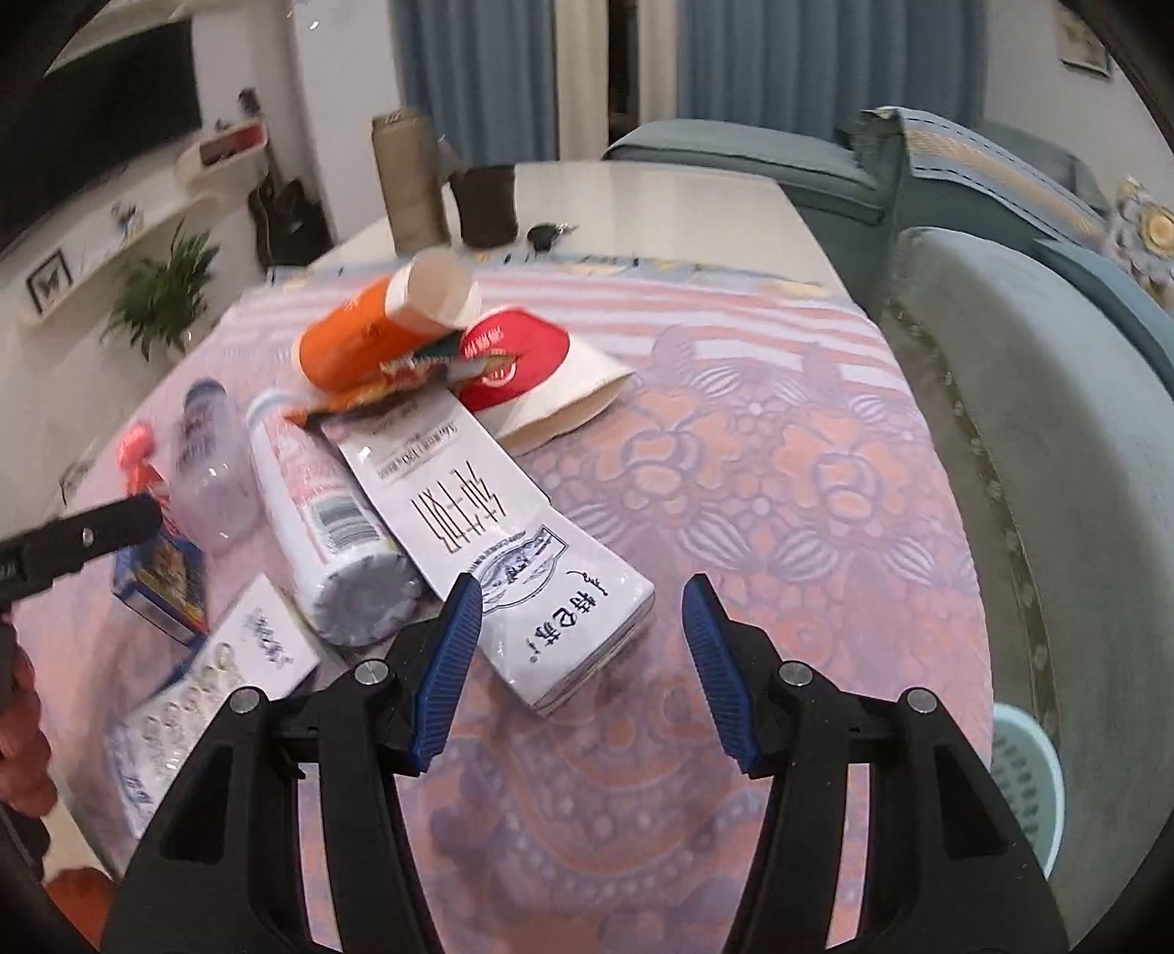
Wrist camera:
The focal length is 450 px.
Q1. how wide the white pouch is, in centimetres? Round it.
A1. 5 centimeters

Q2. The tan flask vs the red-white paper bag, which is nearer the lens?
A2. the red-white paper bag

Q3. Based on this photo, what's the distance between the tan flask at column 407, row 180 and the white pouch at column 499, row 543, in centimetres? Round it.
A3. 46 centimeters

